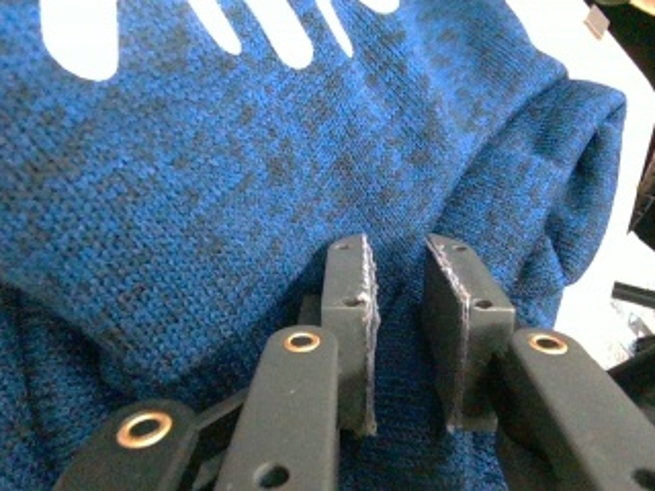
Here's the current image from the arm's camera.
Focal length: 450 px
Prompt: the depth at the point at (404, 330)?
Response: Depth: 108 mm.

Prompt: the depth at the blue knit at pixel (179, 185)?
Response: Depth: 78 mm.

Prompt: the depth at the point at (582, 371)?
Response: Depth: 61 mm.

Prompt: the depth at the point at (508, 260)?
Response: Depth: 128 mm.

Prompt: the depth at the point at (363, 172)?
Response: Depth: 113 mm.

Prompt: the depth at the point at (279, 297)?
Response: Depth: 91 mm.

